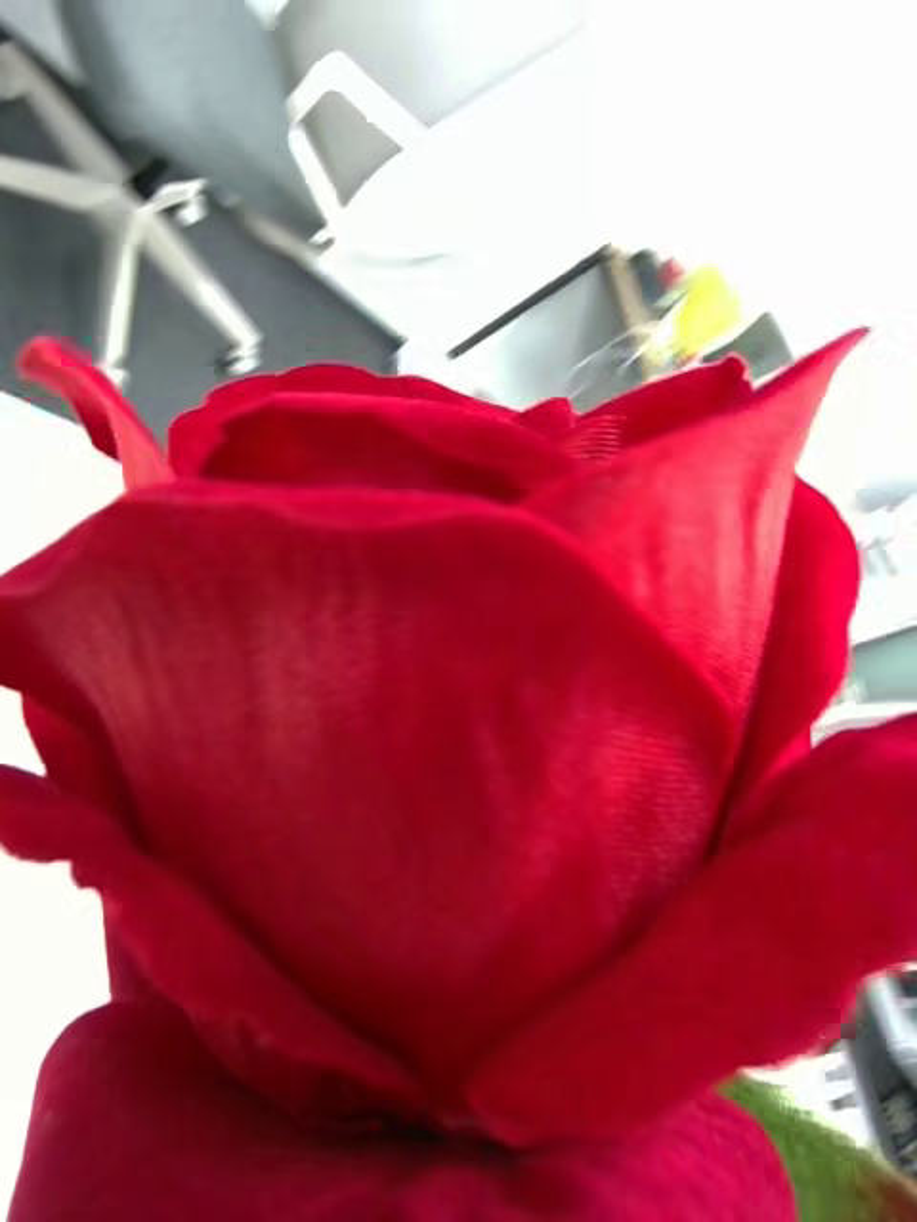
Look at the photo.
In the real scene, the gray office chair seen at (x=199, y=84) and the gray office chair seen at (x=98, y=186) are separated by 36.4 centimetres, point to point.
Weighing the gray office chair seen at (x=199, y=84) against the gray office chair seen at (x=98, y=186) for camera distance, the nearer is the gray office chair seen at (x=199, y=84).
